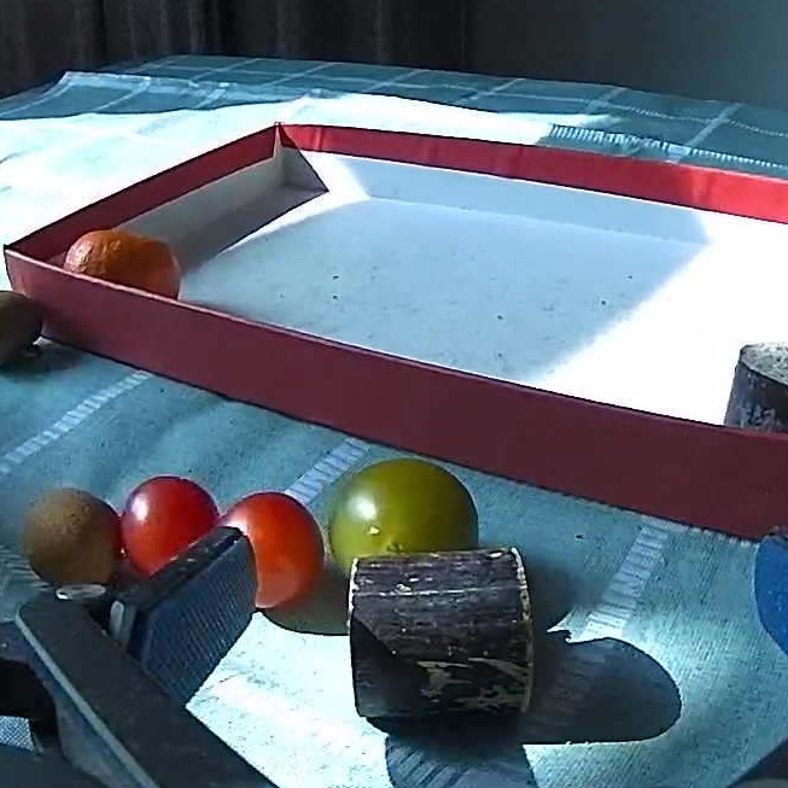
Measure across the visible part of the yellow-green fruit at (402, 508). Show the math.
True span ≈ 3.2 cm
Edges: (330, 521), (470, 497)
Span in pixels = √((470 − 330)² + (521 − 497)²) = 142 px
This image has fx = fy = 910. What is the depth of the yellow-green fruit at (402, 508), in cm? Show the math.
Depth = focal length × true span ÷ span in pixels = 910 × 3.2 ÷ 142 = 20.5 cm
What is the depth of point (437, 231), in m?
0.40
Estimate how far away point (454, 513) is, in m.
0.19
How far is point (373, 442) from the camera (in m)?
0.26
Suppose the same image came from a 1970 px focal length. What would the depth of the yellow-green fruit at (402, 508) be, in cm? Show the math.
Depth = focal length × true span ÷ span in pixels = 1970 × 3.2 ÷ 142 = 44.4 cm
